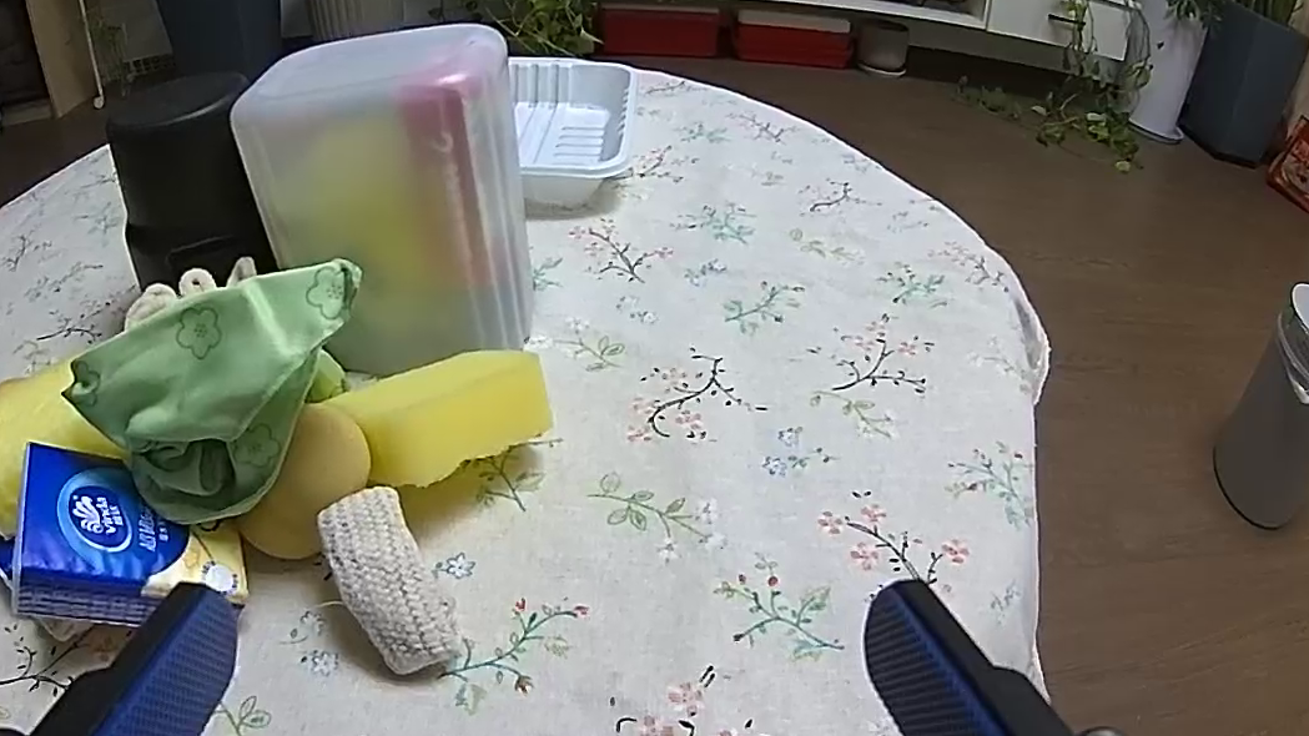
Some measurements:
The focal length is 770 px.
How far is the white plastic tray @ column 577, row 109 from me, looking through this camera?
54.7 centimeters.

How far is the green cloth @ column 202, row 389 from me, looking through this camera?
18.9 centimeters.

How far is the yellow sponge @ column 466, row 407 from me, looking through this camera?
24.0 centimeters.

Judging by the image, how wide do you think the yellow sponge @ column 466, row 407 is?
3.5 centimeters.

